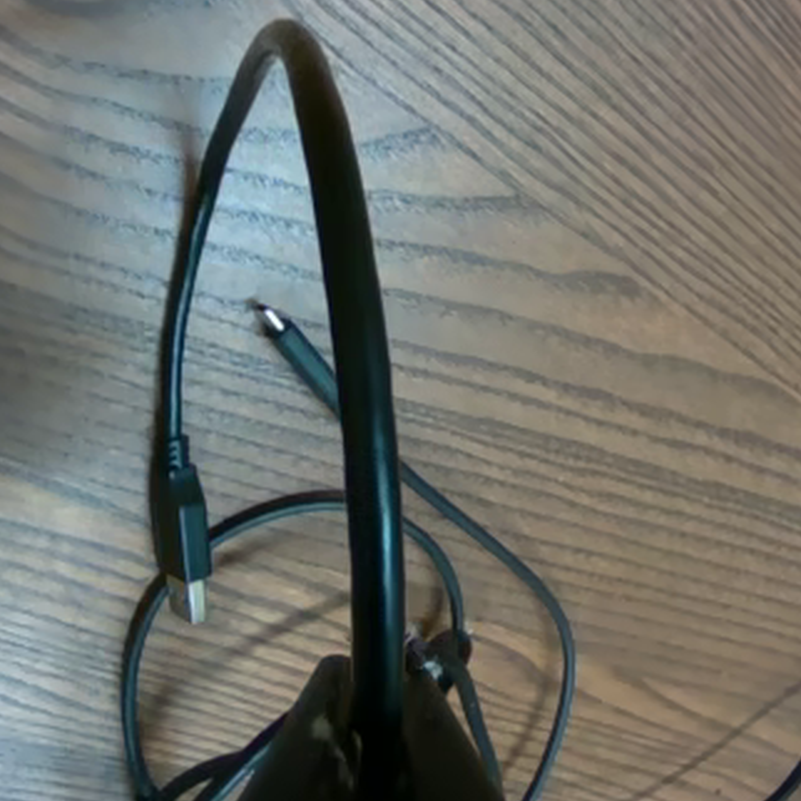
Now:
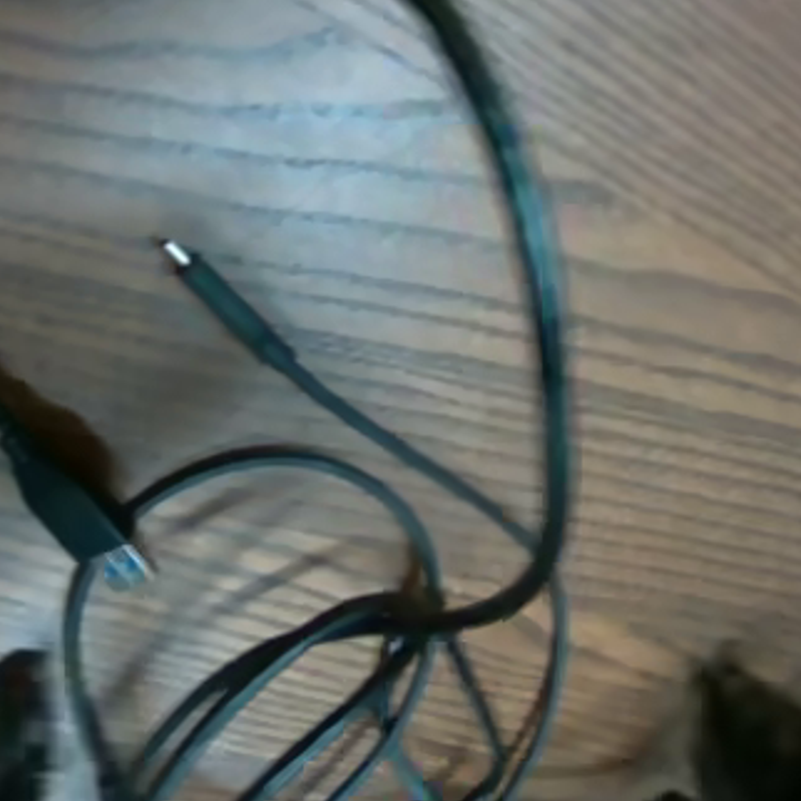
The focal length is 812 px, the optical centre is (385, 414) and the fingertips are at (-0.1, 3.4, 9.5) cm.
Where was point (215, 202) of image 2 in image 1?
[308, 274]
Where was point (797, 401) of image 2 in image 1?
[770, 474]
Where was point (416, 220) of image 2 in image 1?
[474, 299]
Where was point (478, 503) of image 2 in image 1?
[500, 553]
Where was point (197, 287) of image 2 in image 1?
[286, 348]
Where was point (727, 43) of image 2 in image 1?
[745, 164]
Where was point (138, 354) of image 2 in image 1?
[224, 406]
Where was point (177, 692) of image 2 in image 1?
[211, 717]
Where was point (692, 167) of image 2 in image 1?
[707, 267]
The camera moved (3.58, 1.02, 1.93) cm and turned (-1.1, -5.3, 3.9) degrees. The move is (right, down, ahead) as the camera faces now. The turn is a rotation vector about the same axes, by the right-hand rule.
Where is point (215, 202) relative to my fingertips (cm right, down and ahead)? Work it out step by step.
Same point in image 1: (308, 274)
Lens distortion: small
With the camera's turn undone = (308, 274) rotated by (1.1, 5.3, -3.9) degrees = (373, 262)
Parallax in x = 373 - 215 = 158 px
Pixels from centre = 373 - 385 = -12 px
Depth = (focal length × move right - pixels from centre × move ahead) / parallax = (812 × 3.58 - (-12) × 1.93) / 158 = (2906.96 - (-23.16)) / 158 = 2930.12 / 158 = 18.5 cm
Right of the camera = (x - centre x) × depth / focal length = (215 - 385) × 18.5 / 812 = -3.9 cm
Down from the camera = (y - centre y) × depth / focal length = (202 - 414) × 18.5 / 812 = -4.8 cm
From the fingertips = (right, down, depth) - fingertips = (-3.9, -4.8, 18.5) - (-0.1, 3.4, 9.5) = (-3.8, -8.2, 9.0) cm
Would the fingertips close on that exact spot? no
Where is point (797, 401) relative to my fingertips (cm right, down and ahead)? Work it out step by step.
Same point in image 1: (770, 474)
Lens distortion: small
With the camera's turn undone = (770, 474) rotated by (1.1, 5.3, -3.9) degrees = (869, 431)
Parallax in x = 869 - 797 = 72 px
Pixels from centre = 869 - 385 = 484 px
Depth = (focal length × move right - pixels from centre × move ahead) / parallax = (812 × 3.58 - 484 × 1.93) / 72 = (2906.96 - 934.12) / 72 = 1972.84 / 72 = 27.4 cm
Right of the camera ≈ 14.0 cm
Down from the camera ≈ -0.4 cm
From the fingertips = (right, down, depth) - fingertips = (14.0, -0.4, 27.4) - (-0.1, 3.4, 9.5) = (14.1, -3.8, 17.9) cm
Would the fingertips close on that exact spot? no
